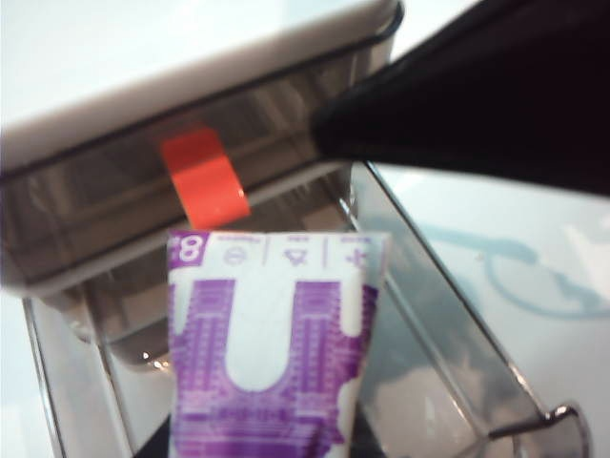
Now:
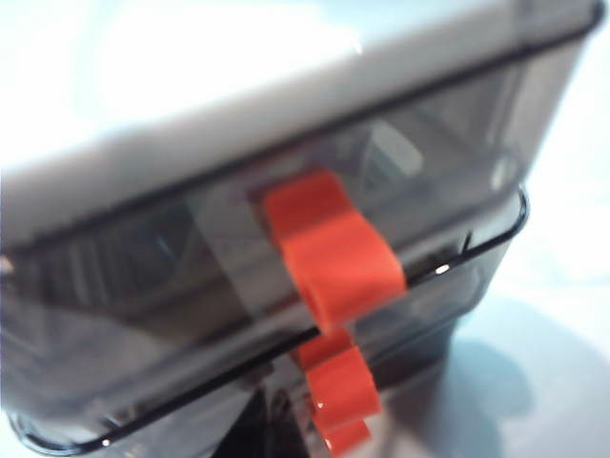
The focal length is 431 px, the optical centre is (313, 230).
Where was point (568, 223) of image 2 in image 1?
hidden
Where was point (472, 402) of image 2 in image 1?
hidden
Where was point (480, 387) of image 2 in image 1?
hidden
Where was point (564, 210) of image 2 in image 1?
hidden
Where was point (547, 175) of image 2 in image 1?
hidden
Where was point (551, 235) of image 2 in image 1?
hidden
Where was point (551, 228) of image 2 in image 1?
hidden
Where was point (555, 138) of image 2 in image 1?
hidden
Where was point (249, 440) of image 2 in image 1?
on the gripper
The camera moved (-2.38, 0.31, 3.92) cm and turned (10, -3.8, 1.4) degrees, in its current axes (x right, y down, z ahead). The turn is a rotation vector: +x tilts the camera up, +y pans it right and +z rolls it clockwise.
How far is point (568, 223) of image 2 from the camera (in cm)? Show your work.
In image 1: hidden, so can't triangulate
Estimated depth: about 23.4 cm
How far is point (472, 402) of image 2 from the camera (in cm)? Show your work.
In image 1: hidden, so can't triangulate
Estimated depth: about 18.0 cm
